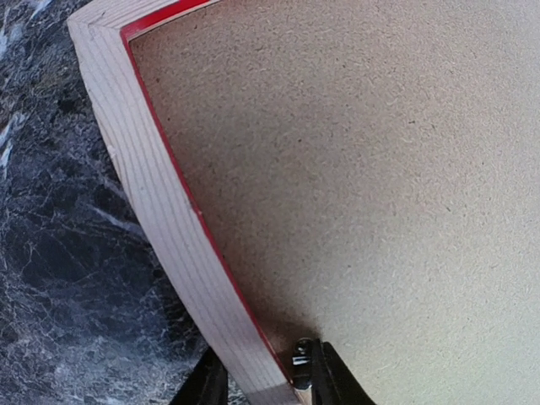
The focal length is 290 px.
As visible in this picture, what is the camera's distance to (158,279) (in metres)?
0.10

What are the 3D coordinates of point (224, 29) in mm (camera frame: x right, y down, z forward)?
(-13, -60, 87)

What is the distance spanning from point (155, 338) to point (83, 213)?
0.05 metres

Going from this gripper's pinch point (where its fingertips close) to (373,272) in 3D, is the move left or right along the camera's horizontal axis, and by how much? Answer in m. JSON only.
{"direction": "right", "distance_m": 0.038}

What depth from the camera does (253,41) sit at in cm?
8.9

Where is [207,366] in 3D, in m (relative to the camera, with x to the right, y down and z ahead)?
(-0.016, 0.048, 0.075)

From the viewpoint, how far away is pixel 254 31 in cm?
8.8

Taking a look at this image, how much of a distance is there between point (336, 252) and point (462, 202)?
0.192 ft

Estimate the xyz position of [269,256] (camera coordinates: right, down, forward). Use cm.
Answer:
(0.2, 1.8, 9.8)

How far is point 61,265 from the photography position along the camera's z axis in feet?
0.30

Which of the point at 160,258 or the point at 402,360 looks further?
the point at 402,360

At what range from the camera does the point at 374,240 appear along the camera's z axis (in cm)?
9.9

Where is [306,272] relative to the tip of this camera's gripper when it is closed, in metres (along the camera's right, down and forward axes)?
(0.013, -0.030, 0.007)

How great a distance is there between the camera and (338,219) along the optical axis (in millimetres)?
98

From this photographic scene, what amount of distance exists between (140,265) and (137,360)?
0.142 ft

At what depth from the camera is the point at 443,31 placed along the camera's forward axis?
0.09 meters

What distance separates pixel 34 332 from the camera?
0.302 feet

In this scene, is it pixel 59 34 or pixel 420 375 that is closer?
pixel 59 34

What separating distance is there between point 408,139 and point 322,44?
46 millimetres

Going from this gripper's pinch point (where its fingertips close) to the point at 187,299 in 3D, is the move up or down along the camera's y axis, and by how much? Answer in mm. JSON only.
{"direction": "up", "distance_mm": 24}

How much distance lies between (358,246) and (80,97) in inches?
4.45

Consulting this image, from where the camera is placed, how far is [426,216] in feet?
0.32

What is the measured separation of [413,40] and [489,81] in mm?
43

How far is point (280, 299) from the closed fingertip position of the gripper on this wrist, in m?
0.02
